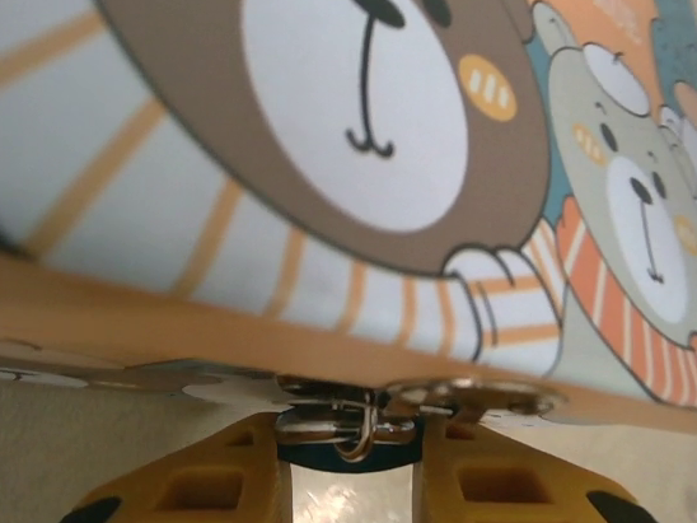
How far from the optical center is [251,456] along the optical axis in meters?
0.075

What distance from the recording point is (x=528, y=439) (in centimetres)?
17.7

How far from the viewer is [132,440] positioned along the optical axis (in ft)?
0.333

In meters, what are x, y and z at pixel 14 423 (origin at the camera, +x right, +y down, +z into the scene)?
(-0.061, 0.030, 0.090)

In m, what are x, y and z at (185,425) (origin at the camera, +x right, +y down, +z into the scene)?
(-0.036, 0.036, 0.110)

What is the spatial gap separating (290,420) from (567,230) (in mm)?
48

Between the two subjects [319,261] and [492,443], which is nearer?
[319,261]

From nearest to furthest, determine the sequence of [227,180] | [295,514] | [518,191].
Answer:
1. [227,180]
2. [518,191]
3. [295,514]

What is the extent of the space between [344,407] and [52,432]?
59 millimetres

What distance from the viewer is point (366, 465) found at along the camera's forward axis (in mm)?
83

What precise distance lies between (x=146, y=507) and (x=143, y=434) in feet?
0.147

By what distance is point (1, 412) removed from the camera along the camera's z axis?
0.293 feet

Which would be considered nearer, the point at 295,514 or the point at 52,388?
the point at 52,388

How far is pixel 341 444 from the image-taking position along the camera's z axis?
0.260ft

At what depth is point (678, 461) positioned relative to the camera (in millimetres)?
242

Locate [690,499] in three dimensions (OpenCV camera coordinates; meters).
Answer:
(0.166, 0.115, 0.242)

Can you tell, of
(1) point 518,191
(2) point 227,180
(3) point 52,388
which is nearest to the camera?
(2) point 227,180

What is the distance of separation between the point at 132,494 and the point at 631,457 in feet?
0.723

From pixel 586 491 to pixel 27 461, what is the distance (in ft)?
0.307

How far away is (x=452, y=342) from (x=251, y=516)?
0.034 metres

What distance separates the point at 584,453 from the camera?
0.196m

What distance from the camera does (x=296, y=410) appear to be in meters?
0.078

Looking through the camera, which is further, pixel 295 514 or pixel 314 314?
pixel 295 514
